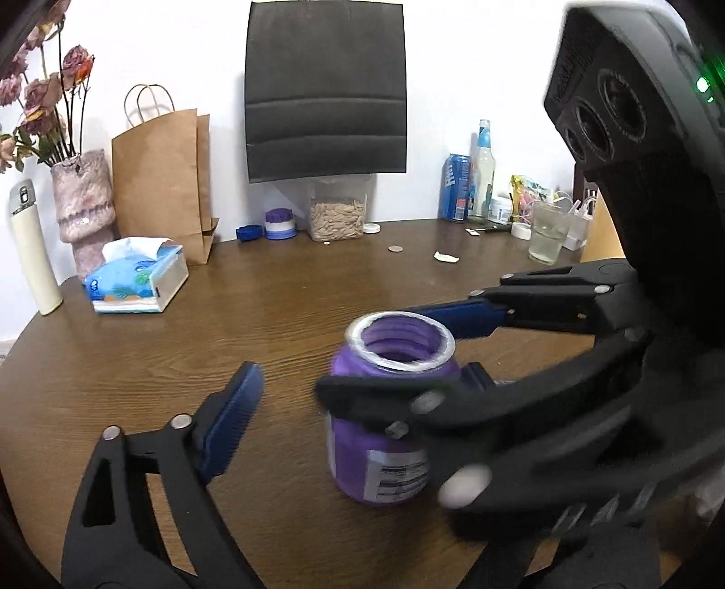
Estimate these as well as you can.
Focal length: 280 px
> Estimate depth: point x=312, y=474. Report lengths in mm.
142 mm
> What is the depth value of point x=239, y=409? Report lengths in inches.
3.4 in
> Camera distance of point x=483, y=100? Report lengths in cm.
53.5 cm
